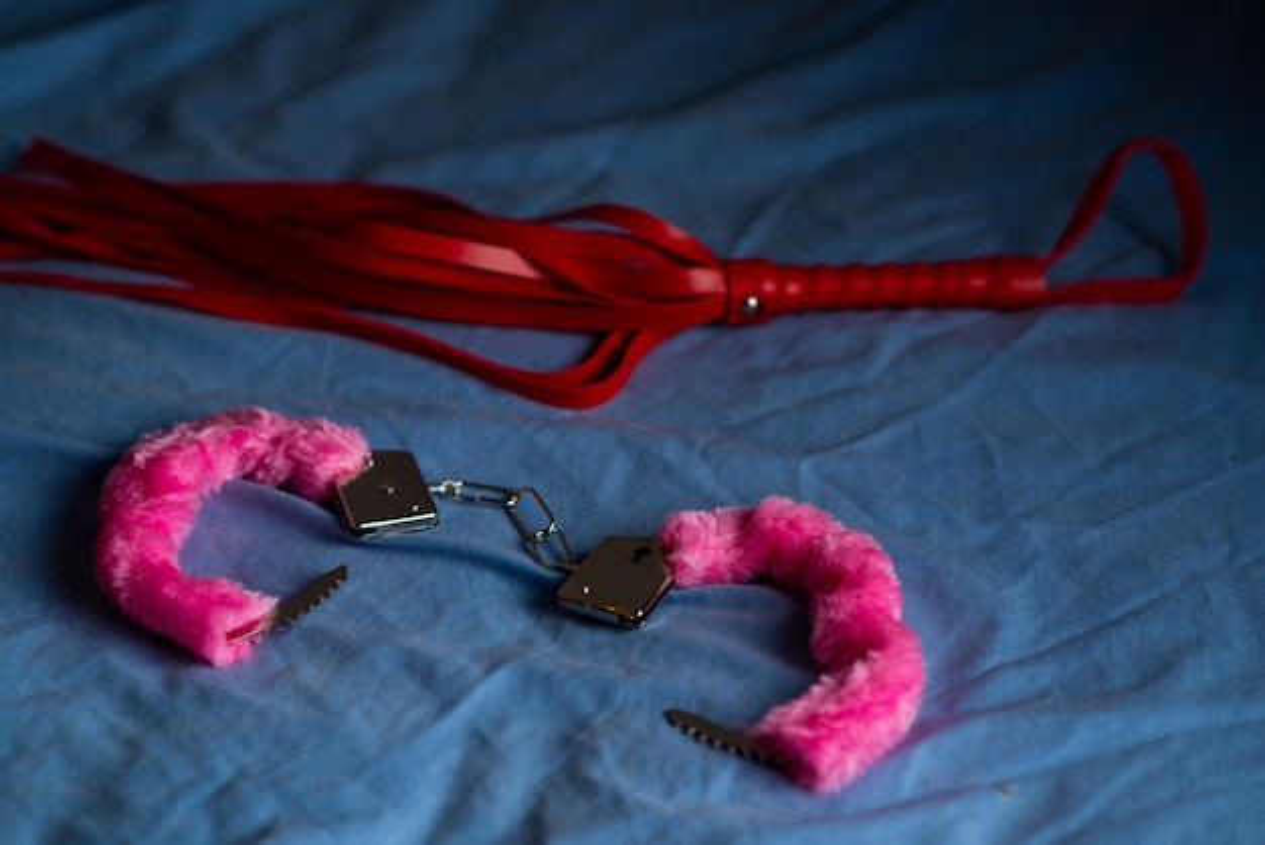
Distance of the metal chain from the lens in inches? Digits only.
27.3
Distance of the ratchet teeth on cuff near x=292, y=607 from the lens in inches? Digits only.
25.2
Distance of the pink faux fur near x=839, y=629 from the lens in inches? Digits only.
24.4
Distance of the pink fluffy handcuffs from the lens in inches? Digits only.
25.6
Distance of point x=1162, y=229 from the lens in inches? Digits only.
33.1
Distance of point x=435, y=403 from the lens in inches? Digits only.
29.2
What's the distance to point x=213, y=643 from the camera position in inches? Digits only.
24.4
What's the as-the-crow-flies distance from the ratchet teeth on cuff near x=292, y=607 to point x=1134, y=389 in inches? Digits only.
11.9
